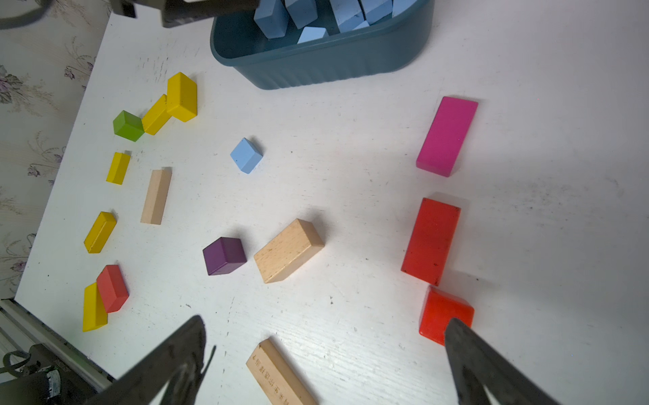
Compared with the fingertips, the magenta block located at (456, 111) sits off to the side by 109 mm to the right.
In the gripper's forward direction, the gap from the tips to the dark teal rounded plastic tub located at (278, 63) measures 210 mm.
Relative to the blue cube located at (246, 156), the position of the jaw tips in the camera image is lower.
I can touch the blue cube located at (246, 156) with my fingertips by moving 96 mm to the left, 11 mm up and 203 mm forward.
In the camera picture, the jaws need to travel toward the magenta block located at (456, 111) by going up.
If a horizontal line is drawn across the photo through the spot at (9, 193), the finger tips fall below it.
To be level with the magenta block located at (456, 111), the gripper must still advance 142 mm.
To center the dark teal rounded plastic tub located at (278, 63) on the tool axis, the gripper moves 52 mm to the left and 101 mm up.
